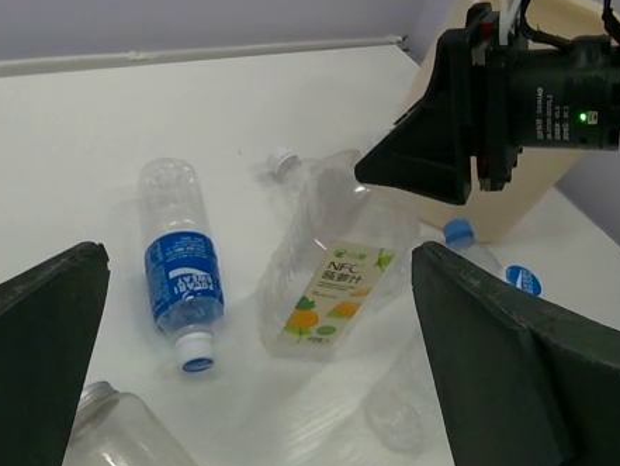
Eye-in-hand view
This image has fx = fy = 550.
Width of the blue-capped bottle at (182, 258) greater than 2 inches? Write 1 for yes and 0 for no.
1
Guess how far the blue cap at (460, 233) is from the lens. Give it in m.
0.632 meters
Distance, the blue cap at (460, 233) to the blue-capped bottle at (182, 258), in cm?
33.3 centimeters
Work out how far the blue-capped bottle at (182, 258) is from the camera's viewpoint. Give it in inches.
18.4 inches
